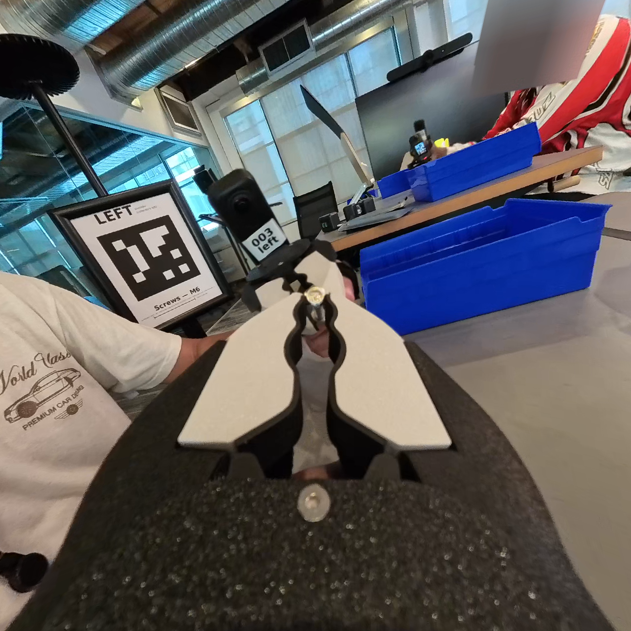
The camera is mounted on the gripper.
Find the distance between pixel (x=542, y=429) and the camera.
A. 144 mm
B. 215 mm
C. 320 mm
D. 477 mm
B

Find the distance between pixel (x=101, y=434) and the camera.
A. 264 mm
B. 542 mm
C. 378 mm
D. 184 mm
C

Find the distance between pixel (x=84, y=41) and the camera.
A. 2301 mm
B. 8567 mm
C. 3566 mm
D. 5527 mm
A

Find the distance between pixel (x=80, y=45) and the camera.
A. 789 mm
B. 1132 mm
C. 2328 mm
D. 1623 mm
C

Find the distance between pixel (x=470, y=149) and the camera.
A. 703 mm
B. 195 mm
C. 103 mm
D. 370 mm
A

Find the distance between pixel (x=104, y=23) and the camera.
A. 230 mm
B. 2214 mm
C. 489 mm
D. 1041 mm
B

